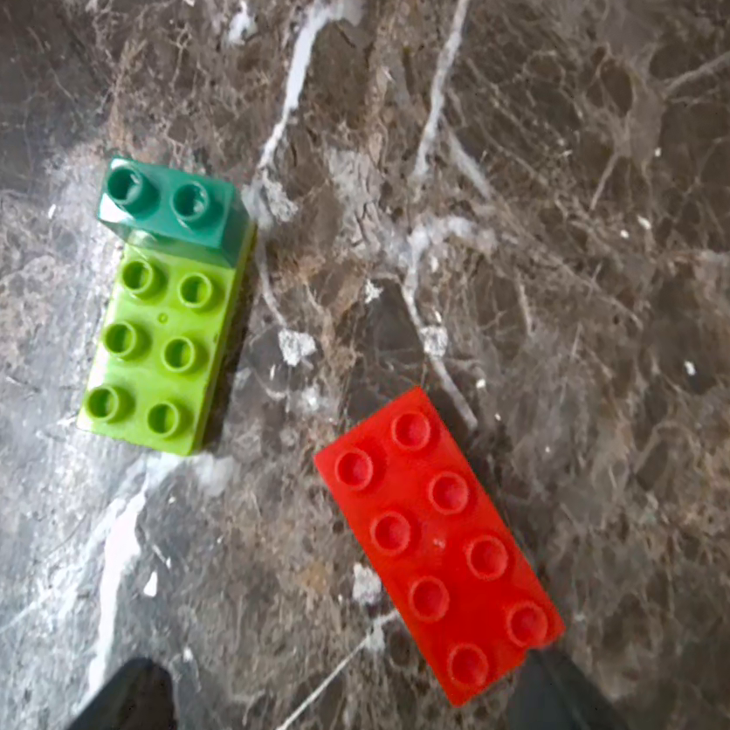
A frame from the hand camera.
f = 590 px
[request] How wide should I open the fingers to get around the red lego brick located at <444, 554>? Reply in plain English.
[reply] That'd be about 1.2 inches.
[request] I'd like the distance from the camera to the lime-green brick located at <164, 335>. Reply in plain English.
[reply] Around 6.2 inches.
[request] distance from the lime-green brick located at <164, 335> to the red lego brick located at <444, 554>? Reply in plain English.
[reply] The distance is about 3.5 inches.
